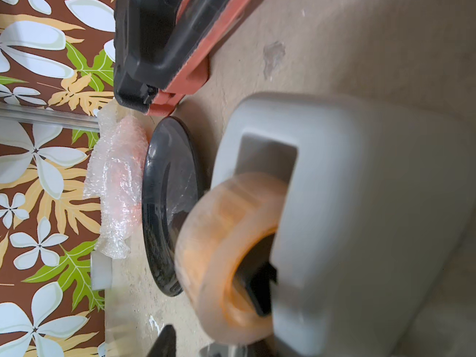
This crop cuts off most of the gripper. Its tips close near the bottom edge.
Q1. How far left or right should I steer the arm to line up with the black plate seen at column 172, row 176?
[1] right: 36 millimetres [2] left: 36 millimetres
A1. [2]

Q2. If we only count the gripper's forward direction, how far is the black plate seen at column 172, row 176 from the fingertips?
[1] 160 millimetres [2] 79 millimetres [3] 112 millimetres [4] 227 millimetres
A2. [1]

